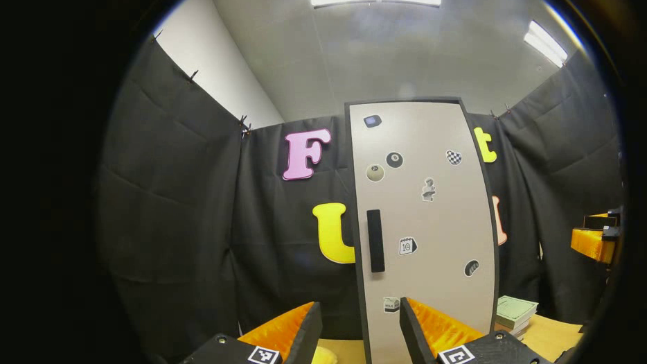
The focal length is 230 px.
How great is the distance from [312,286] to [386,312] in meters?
0.663

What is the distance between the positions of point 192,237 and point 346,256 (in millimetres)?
836

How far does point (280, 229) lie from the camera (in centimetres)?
119.5

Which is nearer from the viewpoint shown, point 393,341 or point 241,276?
point 393,341

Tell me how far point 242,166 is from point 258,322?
116.4 cm

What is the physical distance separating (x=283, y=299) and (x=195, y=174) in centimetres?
95.2

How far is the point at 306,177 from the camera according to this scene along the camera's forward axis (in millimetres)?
1296

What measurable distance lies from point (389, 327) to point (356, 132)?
0.603m

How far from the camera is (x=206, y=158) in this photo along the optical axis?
50.87 inches

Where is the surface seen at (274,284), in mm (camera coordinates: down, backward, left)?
(626, -1077, 290)

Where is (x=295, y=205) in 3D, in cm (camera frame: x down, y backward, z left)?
(14.8, -123.3, 16.0)

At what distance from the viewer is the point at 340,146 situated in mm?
1332

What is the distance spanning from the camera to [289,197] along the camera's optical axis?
4.165ft

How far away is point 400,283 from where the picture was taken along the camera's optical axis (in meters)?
0.460

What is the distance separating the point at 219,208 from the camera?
4.221ft

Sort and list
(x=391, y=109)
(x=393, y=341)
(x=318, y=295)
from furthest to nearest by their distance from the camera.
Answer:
1. (x=318, y=295)
2. (x=391, y=109)
3. (x=393, y=341)

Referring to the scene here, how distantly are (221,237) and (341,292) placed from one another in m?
0.795

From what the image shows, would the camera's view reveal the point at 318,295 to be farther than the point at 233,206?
No

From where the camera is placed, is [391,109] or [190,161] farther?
[190,161]

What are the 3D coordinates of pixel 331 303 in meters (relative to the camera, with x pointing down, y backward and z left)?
(0.685, -0.956, -0.017)

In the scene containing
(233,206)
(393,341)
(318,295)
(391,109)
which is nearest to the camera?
(393,341)

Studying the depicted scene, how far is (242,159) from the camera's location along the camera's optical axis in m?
1.548

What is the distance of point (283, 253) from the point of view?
113.1 centimetres
